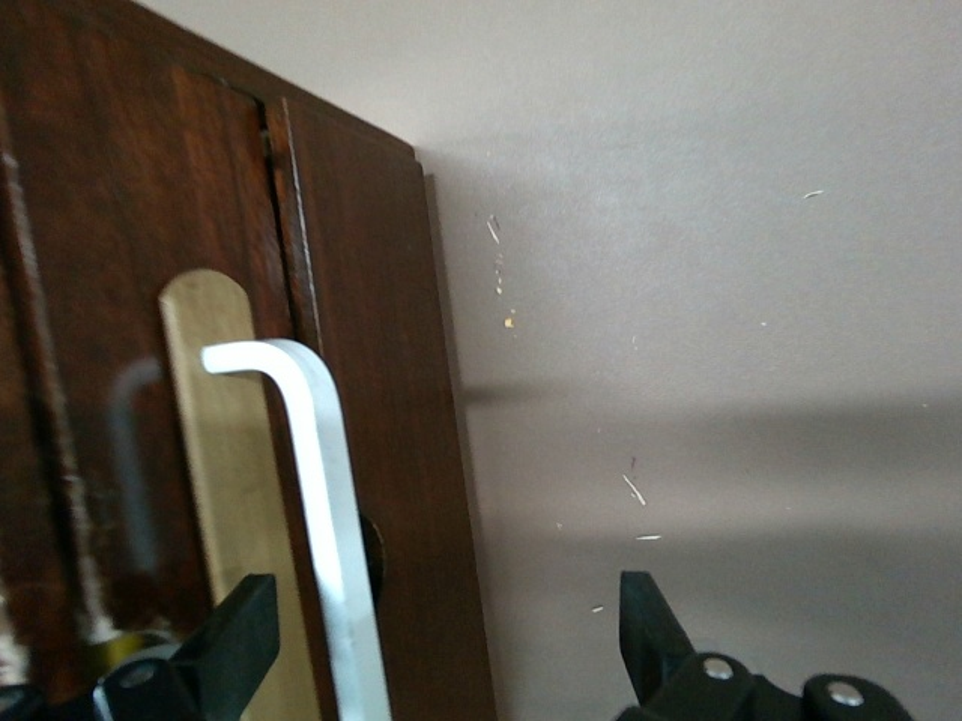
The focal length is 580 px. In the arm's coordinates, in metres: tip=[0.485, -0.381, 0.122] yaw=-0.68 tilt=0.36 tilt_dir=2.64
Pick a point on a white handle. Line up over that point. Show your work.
White handle: at (323, 497)
Where the gripper would land: (558, 453)
Gap right in the image ≈ -0.024 m
Gap up in the image ≈ 0.032 m (as if seen from straight overhead; perspective puts the point's pixel below the landing spot)
Image right, in the arm's axes = (cos(yaw), sin(yaw)) = (cos(-0.68), sin(-0.68)) = (0.778, -0.629)
Image up, in the arm's axes = (-sin(yaw), cos(yaw)) = (0.629, 0.778)
Move = gap right × image right + gap up × image up = -0.024 × (0.778, -0.629) + 0.032 × (0.629, 0.778) = (0.001, 0.040) m
Target = tip + move = (0.485, -0.381) + (0.001, 0.040) = (0.486, -0.341) m
Distance to move = √(0.001² + 0.040²) = 0.040 m
Lined up before the move (within 0.02 m)? 0.040 ≥ 0.02, so no
